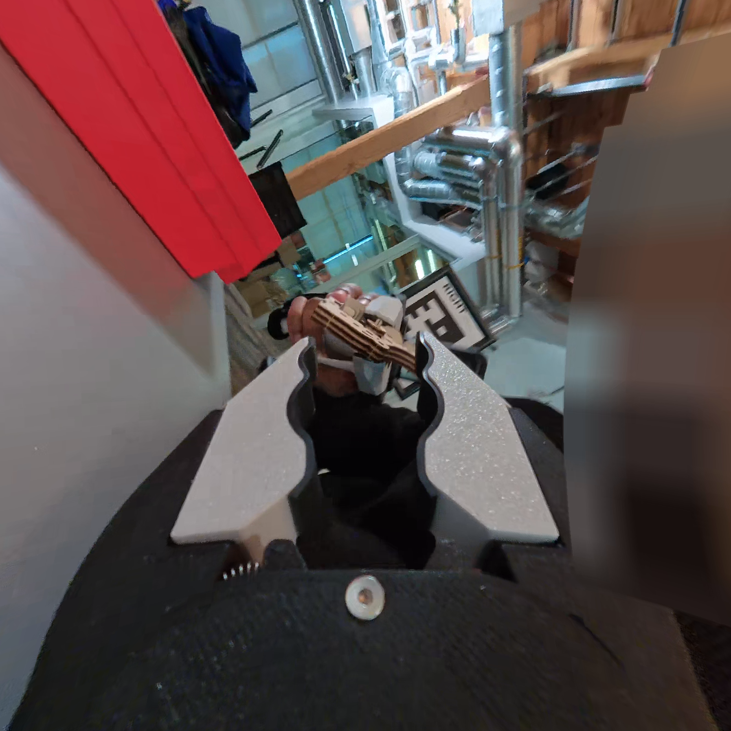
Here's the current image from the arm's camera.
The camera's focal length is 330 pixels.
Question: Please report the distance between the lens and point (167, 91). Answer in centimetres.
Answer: 26.0 centimetres.

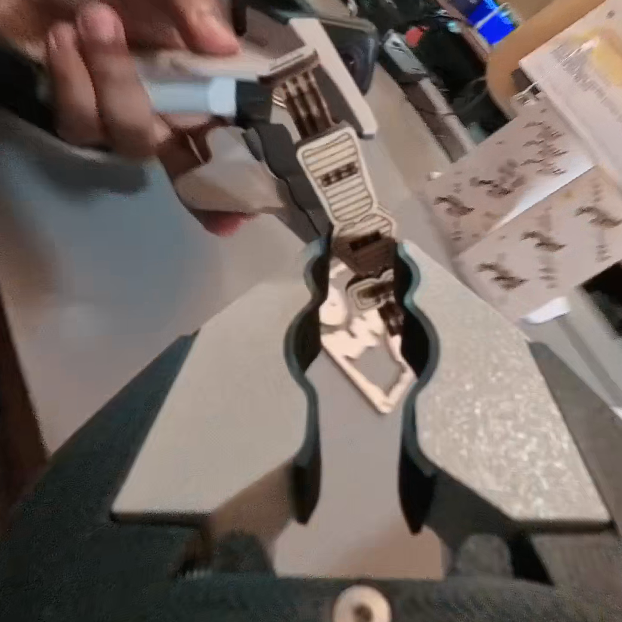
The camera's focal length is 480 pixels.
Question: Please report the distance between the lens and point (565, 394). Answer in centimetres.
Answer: 7.8 centimetres.

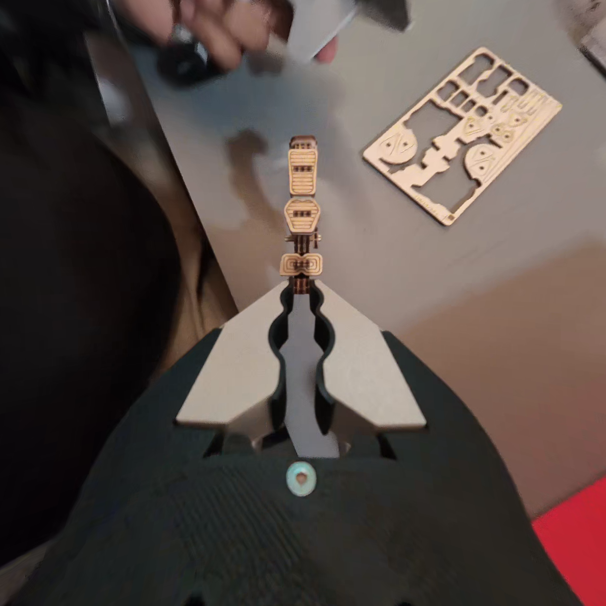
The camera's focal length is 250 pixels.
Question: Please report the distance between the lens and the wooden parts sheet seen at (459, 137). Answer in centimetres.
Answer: 21.5 centimetres.

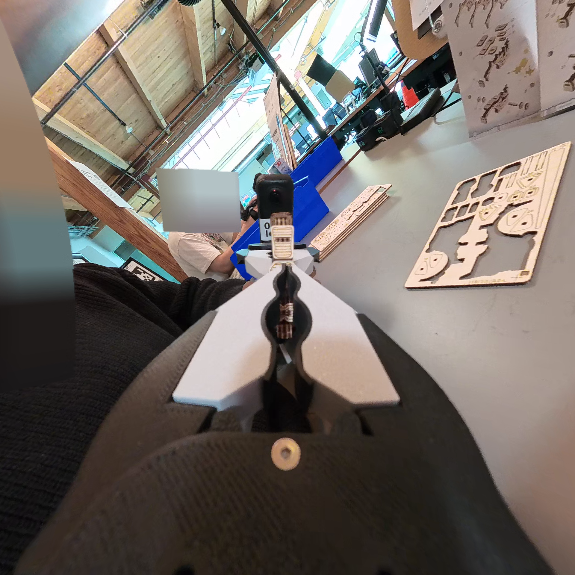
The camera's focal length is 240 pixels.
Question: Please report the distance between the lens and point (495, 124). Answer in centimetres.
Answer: 31.2 centimetres.

